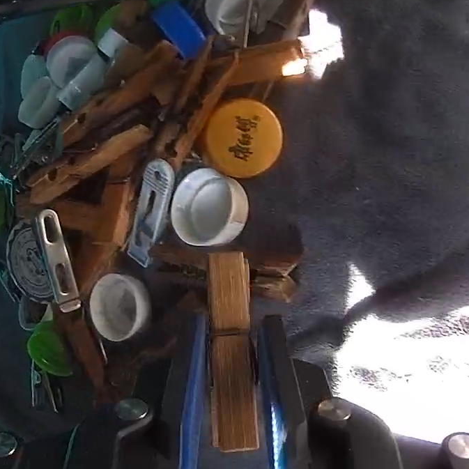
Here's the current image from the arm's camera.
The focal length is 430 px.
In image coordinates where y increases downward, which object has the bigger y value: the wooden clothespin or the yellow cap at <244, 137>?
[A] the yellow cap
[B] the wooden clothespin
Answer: B
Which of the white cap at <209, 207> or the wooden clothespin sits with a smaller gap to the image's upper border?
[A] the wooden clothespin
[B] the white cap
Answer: B
